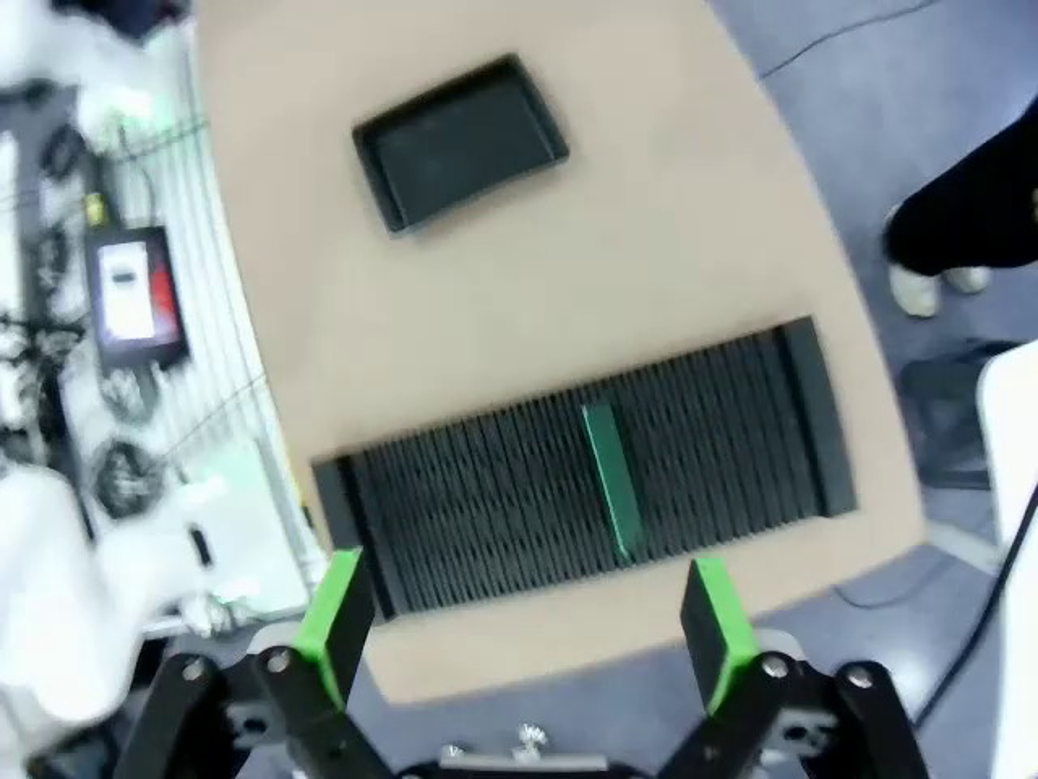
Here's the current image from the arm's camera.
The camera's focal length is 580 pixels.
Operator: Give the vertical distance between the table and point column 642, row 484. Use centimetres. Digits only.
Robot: 1.8
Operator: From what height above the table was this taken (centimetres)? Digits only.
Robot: 53.8
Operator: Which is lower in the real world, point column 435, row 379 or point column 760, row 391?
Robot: point column 435, row 379
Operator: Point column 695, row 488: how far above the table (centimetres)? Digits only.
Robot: 1.9
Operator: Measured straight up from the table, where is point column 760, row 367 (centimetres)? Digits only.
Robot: 2.1
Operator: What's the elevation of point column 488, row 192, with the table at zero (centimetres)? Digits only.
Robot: 2.2
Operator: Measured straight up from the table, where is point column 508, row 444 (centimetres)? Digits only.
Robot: 1.8
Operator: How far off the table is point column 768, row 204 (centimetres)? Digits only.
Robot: 0.0
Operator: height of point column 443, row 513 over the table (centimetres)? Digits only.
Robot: 1.9
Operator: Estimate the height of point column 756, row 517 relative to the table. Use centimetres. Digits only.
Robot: 1.9
